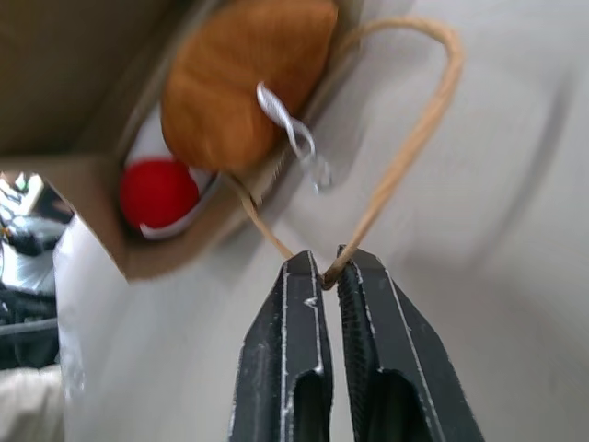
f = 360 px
Any idea how far the surface at <470, 248> is from the surface at <207, 33> in centimetres?

13.3 cm

So how far away from us is the surface at <384, 288> in this picture in centimetres?

7.4 cm

How far away does the surface at <276, 319> sit from the point where this was shot in centimetres?

6.7 cm

the surface at <364, 315> or the surface at <531, 123> nearer to camera

the surface at <364, 315>

What's the camera's distance to the surface at <361, 124> in centimetres?

14.7 cm

